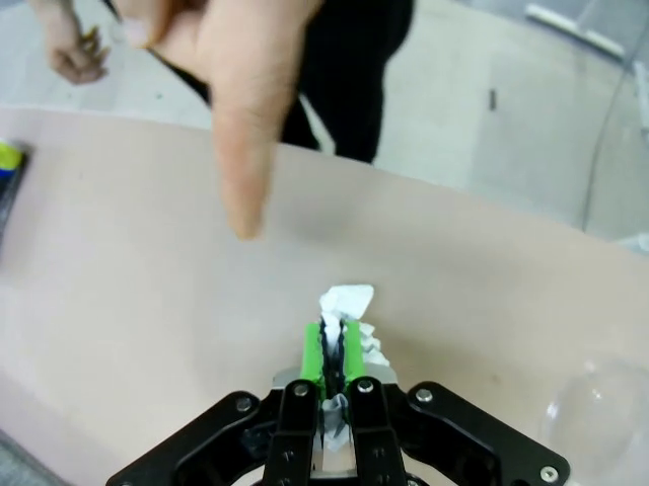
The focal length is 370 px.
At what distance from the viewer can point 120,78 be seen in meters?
1.24

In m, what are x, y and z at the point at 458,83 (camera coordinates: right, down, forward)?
(0.471, -0.585, 1.144)

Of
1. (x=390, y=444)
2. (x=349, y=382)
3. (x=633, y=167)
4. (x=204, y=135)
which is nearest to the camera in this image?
(x=390, y=444)

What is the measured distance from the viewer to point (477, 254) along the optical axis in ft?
0.62

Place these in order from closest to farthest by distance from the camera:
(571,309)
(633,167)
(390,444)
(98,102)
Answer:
(390,444) → (571,309) → (633,167) → (98,102)

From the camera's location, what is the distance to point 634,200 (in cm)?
102.4

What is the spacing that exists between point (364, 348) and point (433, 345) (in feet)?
0.20

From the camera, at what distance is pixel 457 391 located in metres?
0.18

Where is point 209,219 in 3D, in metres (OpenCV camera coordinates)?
(-0.065, -0.018, 0.205)

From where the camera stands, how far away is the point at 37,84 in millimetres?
1306

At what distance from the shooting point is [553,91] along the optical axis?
1.11 m

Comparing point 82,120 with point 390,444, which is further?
point 82,120

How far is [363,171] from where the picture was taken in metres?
0.20

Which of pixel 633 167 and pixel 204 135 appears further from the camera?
pixel 633 167

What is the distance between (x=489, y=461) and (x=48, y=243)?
11.19 inches

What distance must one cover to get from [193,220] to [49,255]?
0.403ft

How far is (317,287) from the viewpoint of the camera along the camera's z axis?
7.68 inches

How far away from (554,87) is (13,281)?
1.56 m

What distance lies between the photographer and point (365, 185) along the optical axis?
19.9cm

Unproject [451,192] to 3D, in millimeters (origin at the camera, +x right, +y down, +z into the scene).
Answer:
(70, -32, 194)

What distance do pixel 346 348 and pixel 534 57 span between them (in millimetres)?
1512

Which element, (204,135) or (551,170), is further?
(551,170)

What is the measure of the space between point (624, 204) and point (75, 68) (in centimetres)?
155.7
